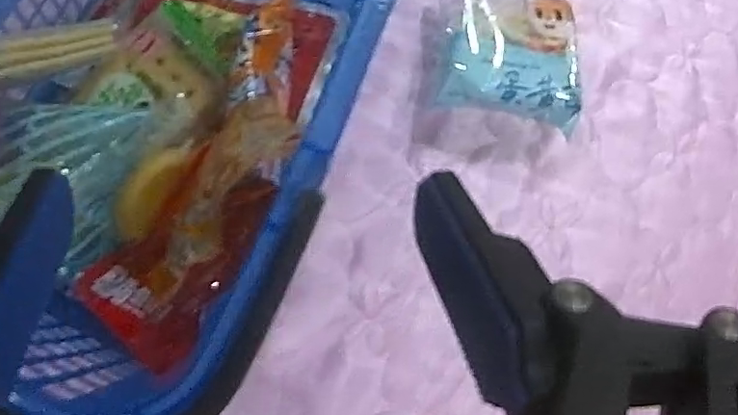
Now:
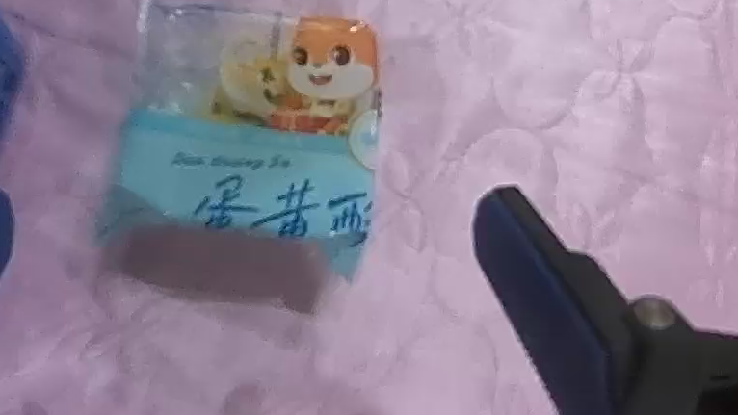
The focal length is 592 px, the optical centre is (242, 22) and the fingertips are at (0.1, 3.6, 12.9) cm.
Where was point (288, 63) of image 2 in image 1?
[533, 16]
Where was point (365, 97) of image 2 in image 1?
[570, 38]
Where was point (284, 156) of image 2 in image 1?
[536, 63]
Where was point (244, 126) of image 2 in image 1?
[513, 46]
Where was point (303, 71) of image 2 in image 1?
[540, 21]
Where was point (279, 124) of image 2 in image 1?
[531, 47]
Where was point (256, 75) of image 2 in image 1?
[517, 21]
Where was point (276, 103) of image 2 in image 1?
[529, 36]
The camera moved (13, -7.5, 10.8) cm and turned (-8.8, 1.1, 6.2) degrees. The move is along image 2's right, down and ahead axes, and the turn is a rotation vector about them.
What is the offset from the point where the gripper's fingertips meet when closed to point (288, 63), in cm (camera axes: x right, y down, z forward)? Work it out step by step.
In image 1: (533, 16)
Lens distortion: too large to triangulate
Depth ≈ 17.6 cm
Right of the camera = (x - centre x) × depth / focal length = (288 - 242) × 17.6 / 592 = 1.4 cm
Down from the camera = (y - centre y) × depth / focal length = (63 - 22) × 17.6 / 592 = 1.2 cm
From the fingertips = (right, down, depth) - fingertips = (1.4, 1.2, 17.6) - (0.1, 3.6, 12.9) = (1.3, -2.4, 4.7) cm
If I closed now, would that point be between the fingertips? no
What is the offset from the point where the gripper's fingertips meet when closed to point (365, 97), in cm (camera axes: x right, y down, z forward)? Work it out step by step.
In image 1: (570, 38)
Lens distortion: too large to triangulate
Depth ≈ 17.2 cm
Right of the camera = (x - centre x) × depth / focal length = (365 - 242) × 17.2 / 592 = 3.6 cm
Down from the camera = (y - centre y) × depth / focal length = (97 - 22) × 17.2 / 592 = 2.2 cm
From the fingertips = (right, down, depth) - fingertips = (3.6, 2.2, 17.2) - (0.1, 3.6, 12.9) = (3.5, -1.4, 4.3) cm
If I closed now, would that point be between the fingertips? no
